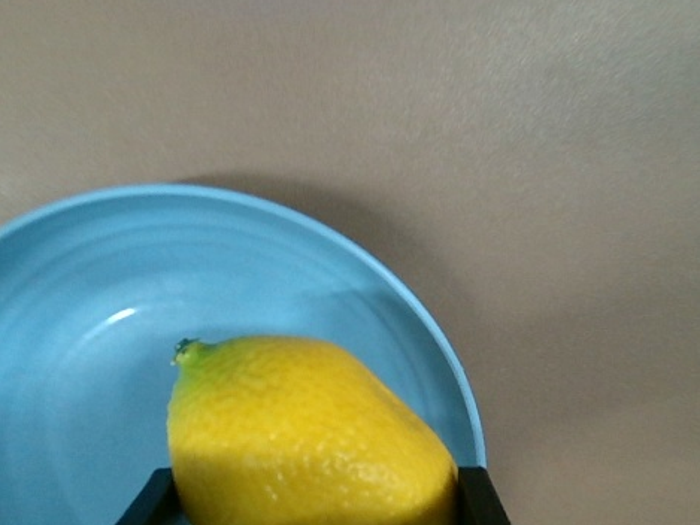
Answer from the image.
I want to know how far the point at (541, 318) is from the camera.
20.3 centimeters
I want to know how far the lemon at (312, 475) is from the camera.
12.6 centimeters
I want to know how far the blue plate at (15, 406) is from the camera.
19.6 centimeters
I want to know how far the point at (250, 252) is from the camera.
18.5 centimeters
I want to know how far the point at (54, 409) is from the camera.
20.0 centimeters
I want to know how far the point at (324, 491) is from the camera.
12.5 centimeters
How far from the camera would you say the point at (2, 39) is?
18.9 centimeters
